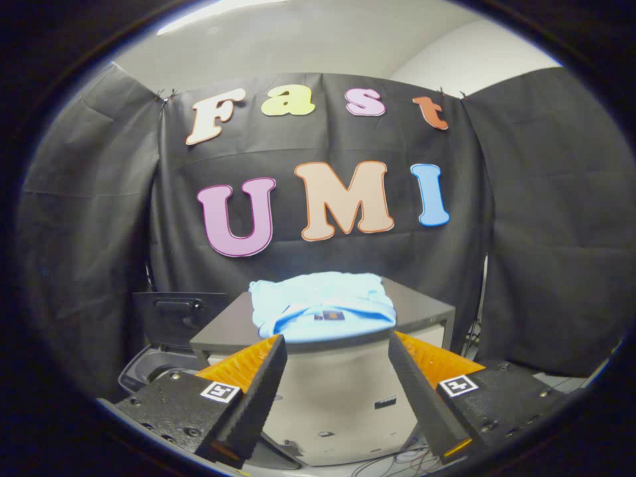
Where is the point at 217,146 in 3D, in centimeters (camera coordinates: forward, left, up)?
(73.2, 41.1, 42.4)

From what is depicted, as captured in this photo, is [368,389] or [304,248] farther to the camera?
[304,248]

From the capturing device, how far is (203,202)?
750 millimetres

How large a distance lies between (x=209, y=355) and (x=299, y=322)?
14.5 cm

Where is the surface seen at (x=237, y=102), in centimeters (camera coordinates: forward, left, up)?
(72.9, 37.6, 69.1)

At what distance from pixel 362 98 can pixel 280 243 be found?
862mm

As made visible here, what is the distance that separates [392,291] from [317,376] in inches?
9.35

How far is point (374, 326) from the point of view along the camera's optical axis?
23.3 cm

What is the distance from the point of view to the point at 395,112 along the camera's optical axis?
2.775ft

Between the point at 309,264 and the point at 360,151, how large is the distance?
55.5cm

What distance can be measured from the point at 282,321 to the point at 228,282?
0.596 meters

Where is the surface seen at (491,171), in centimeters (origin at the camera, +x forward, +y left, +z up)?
(90.7, -98.8, 47.2)

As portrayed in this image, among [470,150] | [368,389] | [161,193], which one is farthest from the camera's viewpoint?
[470,150]

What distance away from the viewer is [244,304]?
1.391 feet

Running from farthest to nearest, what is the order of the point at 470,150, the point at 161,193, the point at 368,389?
the point at 470,150 → the point at 161,193 → the point at 368,389

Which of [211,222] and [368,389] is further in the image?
[211,222]

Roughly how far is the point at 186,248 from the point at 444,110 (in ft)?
5.155

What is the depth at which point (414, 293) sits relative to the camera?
356 millimetres

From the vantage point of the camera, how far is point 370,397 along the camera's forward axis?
245 millimetres

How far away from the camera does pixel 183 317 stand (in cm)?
52.6

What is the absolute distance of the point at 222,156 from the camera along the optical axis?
0.738m

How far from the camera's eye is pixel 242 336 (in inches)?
10.00
